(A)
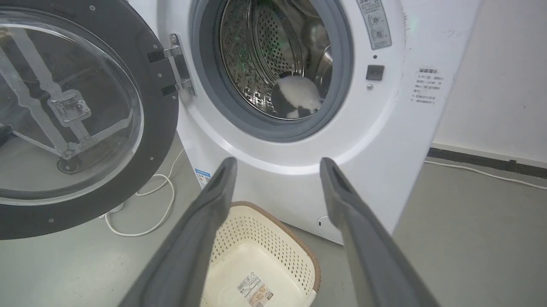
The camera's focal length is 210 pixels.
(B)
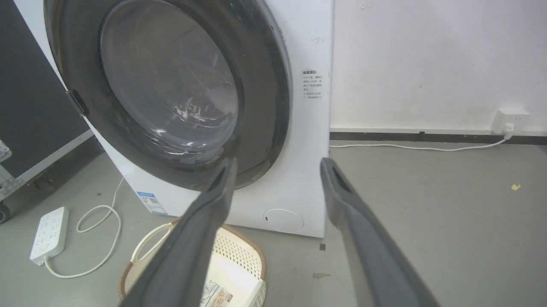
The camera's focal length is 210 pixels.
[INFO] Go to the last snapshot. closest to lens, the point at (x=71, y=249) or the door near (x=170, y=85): the door near (x=170, y=85)
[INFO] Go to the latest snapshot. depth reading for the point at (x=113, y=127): 48.1 centimetres
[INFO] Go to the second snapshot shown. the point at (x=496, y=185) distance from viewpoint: 67.4 centimetres
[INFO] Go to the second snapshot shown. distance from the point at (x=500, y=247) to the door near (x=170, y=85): 92.8 centimetres
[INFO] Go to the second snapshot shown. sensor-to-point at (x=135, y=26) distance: 37.6 centimetres
